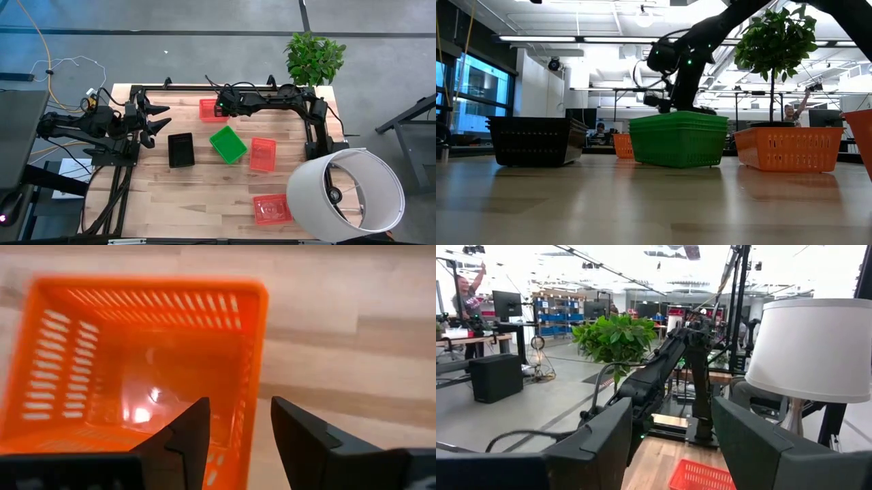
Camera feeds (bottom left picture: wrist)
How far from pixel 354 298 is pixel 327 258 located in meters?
0.037

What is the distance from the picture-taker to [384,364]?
149 mm

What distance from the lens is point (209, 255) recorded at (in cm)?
18.2

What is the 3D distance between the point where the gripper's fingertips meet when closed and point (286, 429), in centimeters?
2.8

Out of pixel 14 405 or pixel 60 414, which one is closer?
pixel 14 405

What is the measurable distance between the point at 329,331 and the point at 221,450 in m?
0.115

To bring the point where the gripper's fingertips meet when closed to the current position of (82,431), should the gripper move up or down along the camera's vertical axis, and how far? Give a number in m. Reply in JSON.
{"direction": "down", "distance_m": 0.031}

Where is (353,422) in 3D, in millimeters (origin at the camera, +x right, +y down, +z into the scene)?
(88, 37, 147)

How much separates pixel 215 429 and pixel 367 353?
4.72 inches

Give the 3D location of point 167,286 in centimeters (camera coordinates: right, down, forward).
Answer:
(-3.1, -4.5, 12.2)

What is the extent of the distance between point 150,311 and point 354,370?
0.485 feet

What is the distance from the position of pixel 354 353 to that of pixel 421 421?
0.059m

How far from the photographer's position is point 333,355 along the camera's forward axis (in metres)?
0.155

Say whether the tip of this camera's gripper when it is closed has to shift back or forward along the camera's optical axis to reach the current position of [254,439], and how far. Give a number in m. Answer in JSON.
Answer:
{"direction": "forward", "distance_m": 0.048}

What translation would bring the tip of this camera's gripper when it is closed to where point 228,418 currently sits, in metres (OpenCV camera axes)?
(-0.006, 0.019, 0.052)

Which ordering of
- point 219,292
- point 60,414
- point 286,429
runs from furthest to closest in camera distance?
point 60,414 → point 219,292 → point 286,429

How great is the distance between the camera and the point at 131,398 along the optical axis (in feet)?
0.576

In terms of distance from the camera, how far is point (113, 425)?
175 millimetres

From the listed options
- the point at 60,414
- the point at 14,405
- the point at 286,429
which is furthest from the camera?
the point at 60,414

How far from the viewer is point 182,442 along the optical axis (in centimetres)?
6.1

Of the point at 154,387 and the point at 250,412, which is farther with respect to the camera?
the point at 154,387

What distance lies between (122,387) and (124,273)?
10.1cm

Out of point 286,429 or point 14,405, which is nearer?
point 286,429

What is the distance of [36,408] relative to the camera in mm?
151

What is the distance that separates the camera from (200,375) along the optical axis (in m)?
0.168

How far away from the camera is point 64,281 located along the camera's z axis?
0.139 meters

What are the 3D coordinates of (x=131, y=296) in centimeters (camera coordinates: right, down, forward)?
(-5.7, -4.5, 13.8)
